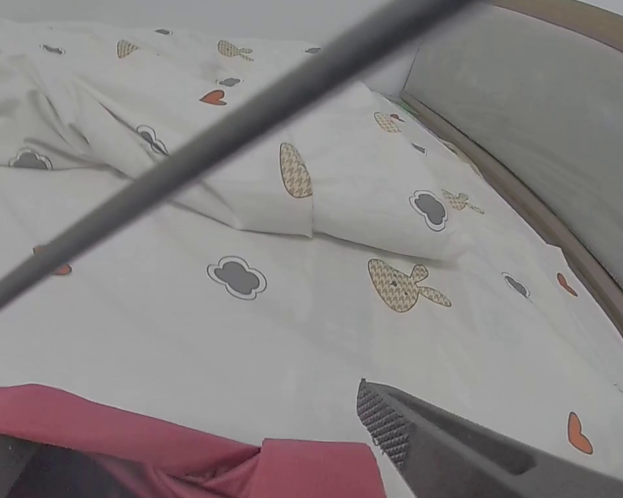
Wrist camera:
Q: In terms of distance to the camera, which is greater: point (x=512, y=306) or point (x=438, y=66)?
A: point (x=438, y=66)
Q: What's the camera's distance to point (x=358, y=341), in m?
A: 0.259
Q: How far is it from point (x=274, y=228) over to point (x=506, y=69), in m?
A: 0.696
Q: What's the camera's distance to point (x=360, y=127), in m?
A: 0.429
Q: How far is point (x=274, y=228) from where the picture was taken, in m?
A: 0.304
